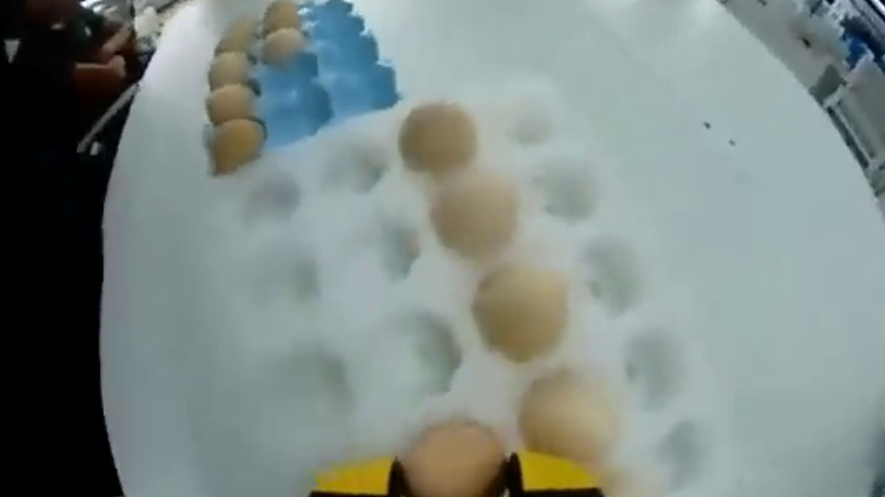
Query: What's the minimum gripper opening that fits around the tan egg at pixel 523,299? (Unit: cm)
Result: 4.1 cm
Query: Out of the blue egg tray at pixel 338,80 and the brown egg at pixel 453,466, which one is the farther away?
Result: the blue egg tray
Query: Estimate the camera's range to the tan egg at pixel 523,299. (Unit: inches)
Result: 5.8 in
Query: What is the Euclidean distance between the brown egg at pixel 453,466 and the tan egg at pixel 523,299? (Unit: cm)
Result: 7.5 cm
